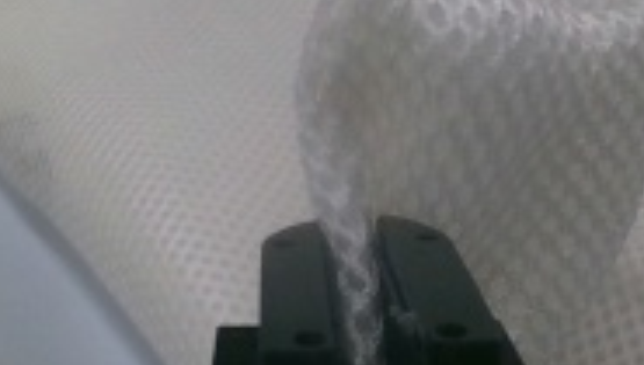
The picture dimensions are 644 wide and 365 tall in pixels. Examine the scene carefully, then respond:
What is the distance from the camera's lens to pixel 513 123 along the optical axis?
0.122 m

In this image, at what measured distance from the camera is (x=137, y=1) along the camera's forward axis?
0.294 meters

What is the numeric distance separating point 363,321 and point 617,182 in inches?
2.67

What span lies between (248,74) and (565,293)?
143 millimetres

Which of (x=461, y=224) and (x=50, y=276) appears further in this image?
(x=50, y=276)

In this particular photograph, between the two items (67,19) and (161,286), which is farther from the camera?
(67,19)

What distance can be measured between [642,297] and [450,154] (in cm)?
8.6

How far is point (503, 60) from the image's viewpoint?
0.373 feet

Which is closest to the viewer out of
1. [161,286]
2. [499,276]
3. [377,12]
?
[377,12]

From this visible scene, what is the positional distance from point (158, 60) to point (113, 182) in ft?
0.206

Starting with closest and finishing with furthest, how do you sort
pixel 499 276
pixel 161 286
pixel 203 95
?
pixel 499 276, pixel 161 286, pixel 203 95

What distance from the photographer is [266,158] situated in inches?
8.93

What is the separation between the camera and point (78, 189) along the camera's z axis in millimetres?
225

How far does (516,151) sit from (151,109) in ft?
0.486

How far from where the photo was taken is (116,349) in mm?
207

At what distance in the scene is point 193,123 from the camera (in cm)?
23.9

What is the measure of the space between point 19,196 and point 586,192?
195mm

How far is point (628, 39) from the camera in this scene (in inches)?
4.98

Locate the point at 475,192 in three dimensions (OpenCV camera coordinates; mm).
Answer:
(25, 2, 128)

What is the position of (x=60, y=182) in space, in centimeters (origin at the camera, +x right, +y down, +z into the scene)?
(-8.1, 0.0, 23.2)

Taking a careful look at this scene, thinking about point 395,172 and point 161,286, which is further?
point 161,286

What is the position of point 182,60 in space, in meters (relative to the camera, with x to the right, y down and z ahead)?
(-0.049, -0.042, 0.266)

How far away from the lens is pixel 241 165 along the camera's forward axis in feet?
0.732
